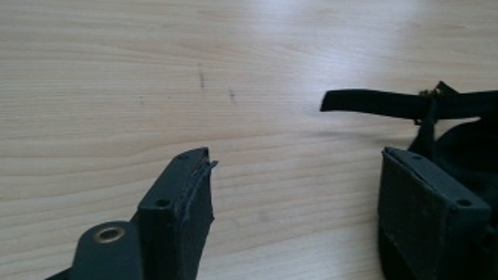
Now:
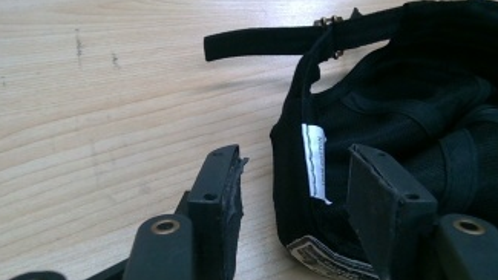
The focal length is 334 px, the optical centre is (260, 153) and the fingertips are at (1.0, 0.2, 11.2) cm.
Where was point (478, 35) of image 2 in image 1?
out of view
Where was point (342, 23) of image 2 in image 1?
[443, 96]
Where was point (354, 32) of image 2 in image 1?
[453, 106]
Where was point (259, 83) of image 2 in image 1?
[357, 136]
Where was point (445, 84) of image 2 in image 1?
out of view
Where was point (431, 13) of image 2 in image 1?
out of view
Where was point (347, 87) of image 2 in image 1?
[435, 152]
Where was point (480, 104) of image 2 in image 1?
out of view
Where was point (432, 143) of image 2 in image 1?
out of view
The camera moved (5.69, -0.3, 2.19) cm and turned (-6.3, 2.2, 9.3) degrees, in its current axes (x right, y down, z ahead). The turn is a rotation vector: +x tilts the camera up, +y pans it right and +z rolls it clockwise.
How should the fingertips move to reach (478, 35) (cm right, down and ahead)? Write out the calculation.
Match in image 1: out of view, so can't triangulate
Estimated depth ≈ 20.3 cm
Right of the camera ≈ 13.4 cm
Down from the camera ≈ -7.2 cm
Offset = (right, down, depth) - fingertips = (13.4, -7.2, 20.3) - (1.0, 0.2, 11.2) = (12.4, -7.4, 9.1) cm
If I closed now, would that point be between the fingertips? no
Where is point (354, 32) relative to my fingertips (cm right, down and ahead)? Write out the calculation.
Match in image 1: (453, 106)
Lens distortion: small
Corrected for the turn = (453, 106) rotated by (6.3, -2.2, -9.3) degrees = (428, 39)
Parallax in x = 428 - 354 = 74 px
Pixels from centre = 428 - 260 = 168 px
Depth = (focal length · move right - pixels from centre · move ahead) / parallax = (334 · 5.69 - 168 · 2.19) / 74 = (1900.46 - 367.92) / 74 = 1532.54 / 74 = 20.7 cm
Right of the camera = (x - centre x) · depth / focal length = (354 - 260) · 20.7 / 334 = 5.8 cm
Down from the camera = (y - centre y) · depth / focal length = (32 - 153) · 20.7 / 334 = -7.5 cm
Offset = (right, down, depth) - fingertips = (5.8, -7.5, 20.7) - (1.0, 0.2, 11.2) = (4.8, -7.7, 9.5) cm
If I closed now, would that point be between the fingertips? no
